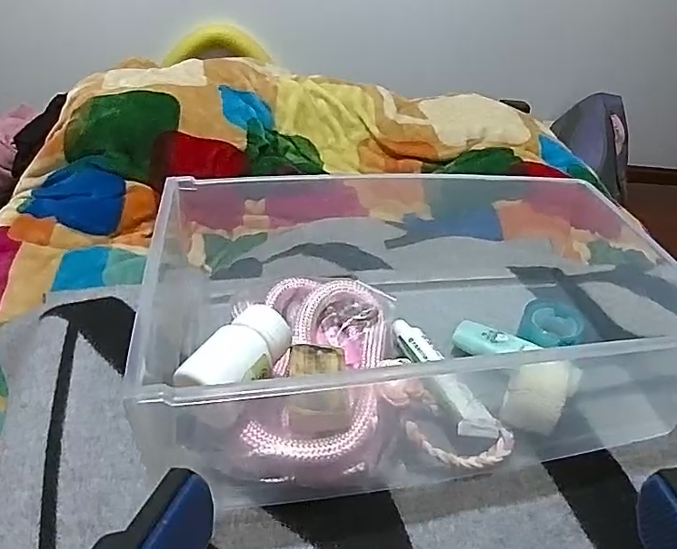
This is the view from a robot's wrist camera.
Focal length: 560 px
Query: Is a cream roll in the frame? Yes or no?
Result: Yes
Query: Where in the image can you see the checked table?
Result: Not in view
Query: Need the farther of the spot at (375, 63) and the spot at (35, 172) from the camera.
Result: The spot at (375, 63)
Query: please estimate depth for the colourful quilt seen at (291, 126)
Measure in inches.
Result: About 33.3 inches
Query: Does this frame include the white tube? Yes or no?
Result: Yes
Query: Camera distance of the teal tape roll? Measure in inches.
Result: About 11.6 inches
